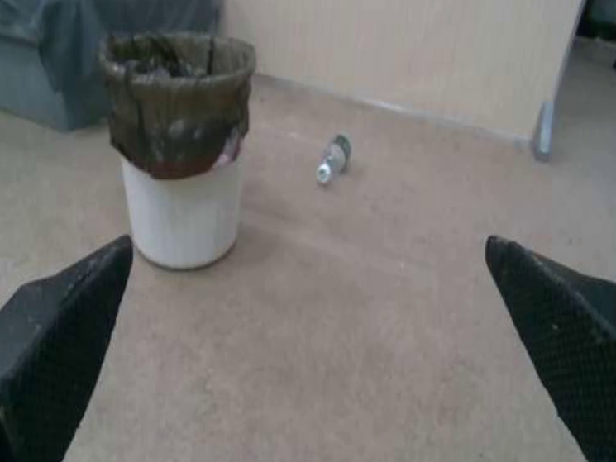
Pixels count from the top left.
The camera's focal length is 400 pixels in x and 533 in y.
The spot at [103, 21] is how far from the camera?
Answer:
41.3 in or so.
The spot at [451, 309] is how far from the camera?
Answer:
27.4 in or so.
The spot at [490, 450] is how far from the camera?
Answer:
19.7 in or so.
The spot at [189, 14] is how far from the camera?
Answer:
56.6 in or so.
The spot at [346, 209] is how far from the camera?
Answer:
36.8 in or so.
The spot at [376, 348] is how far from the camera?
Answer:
24.0 in or so.
